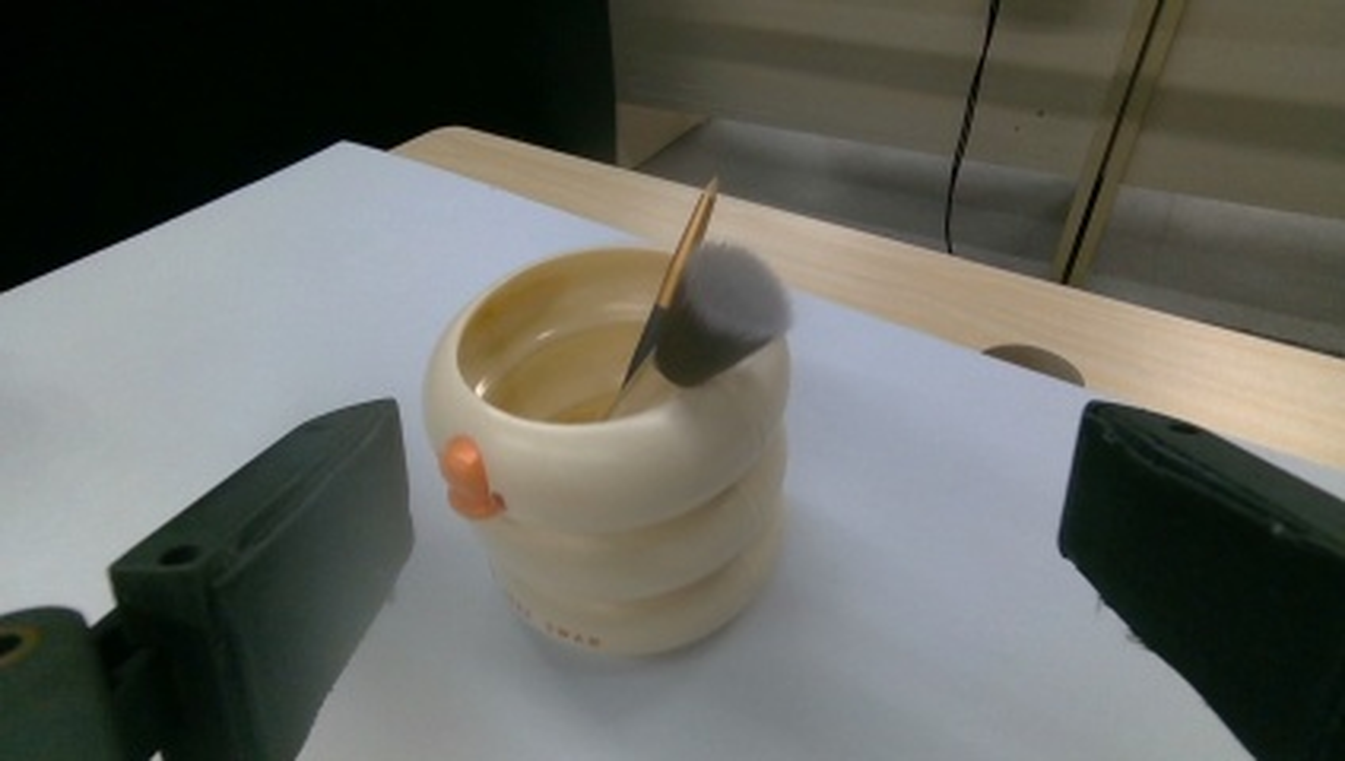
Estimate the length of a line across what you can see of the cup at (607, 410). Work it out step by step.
Physical size ≈ 12.3 cm
Opposite edges: (607, 248), (607, 651)
Size in the image = 651 - 248 = 403 px
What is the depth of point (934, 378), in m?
0.301
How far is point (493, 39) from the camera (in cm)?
109.6
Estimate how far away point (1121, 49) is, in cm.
110.1
